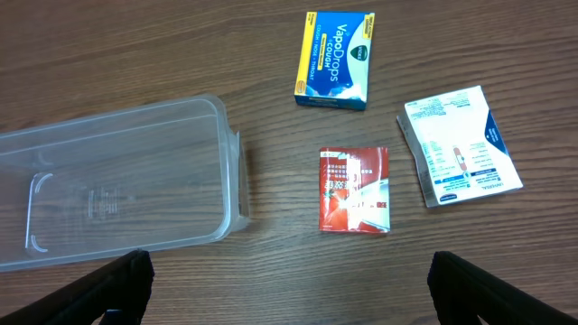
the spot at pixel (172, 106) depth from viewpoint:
0.28 metres
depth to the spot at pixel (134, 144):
0.35 metres
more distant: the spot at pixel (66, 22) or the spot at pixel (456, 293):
The spot at pixel (66, 22)
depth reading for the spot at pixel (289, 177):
0.34 metres
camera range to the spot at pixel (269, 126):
0.36 metres
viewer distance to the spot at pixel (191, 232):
0.34 metres
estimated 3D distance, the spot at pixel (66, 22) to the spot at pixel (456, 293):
0.59 metres
